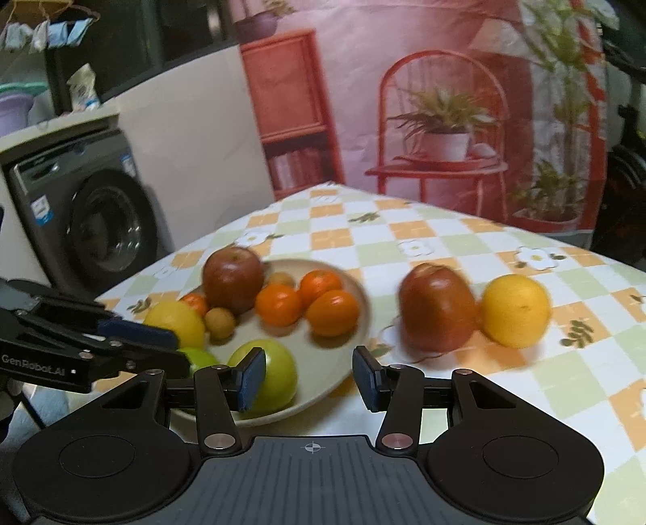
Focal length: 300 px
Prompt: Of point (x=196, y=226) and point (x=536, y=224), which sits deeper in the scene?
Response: point (x=196, y=226)

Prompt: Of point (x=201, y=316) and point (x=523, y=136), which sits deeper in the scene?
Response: point (x=523, y=136)

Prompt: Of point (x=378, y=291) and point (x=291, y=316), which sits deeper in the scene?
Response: point (x=378, y=291)

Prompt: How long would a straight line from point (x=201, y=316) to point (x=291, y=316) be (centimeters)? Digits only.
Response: 8.4

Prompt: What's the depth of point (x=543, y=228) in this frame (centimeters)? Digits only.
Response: 82.7

